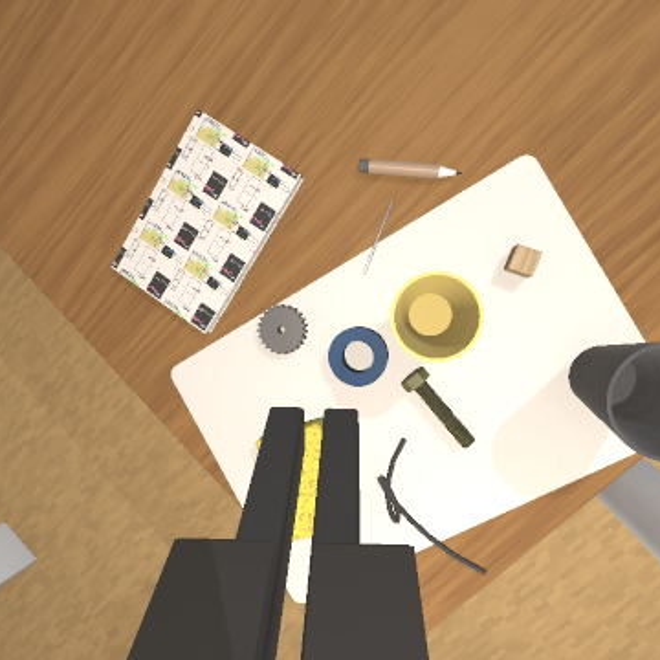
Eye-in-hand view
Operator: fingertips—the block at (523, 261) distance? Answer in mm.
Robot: 311 mm.
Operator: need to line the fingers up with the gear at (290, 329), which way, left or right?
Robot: Left.
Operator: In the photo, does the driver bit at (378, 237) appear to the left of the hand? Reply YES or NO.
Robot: NO.
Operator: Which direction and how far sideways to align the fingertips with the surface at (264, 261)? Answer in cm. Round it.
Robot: Left by 8 cm.
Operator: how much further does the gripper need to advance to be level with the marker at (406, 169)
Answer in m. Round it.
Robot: 0.32 m.
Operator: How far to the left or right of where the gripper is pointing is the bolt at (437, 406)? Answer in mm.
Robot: Right by 96 mm.
